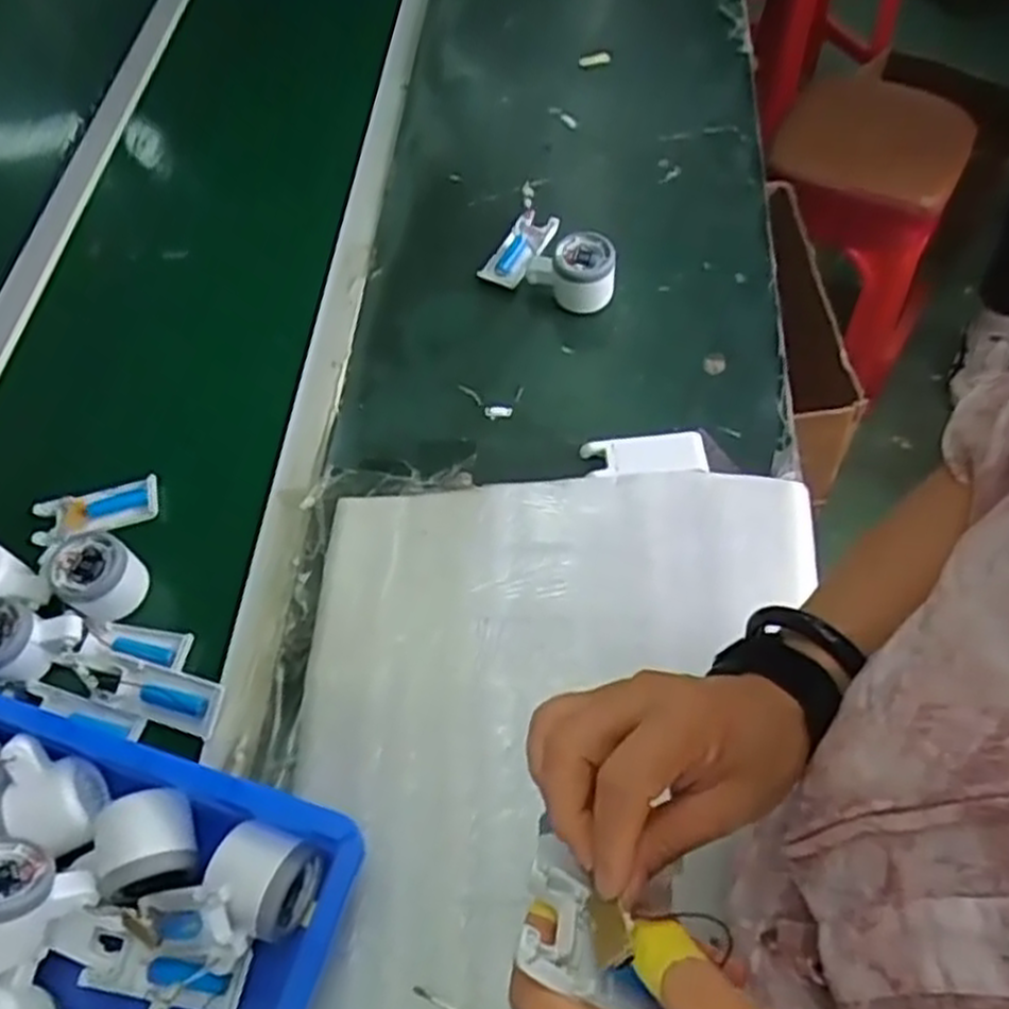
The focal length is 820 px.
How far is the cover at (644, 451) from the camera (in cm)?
68.9
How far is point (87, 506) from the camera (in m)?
0.698
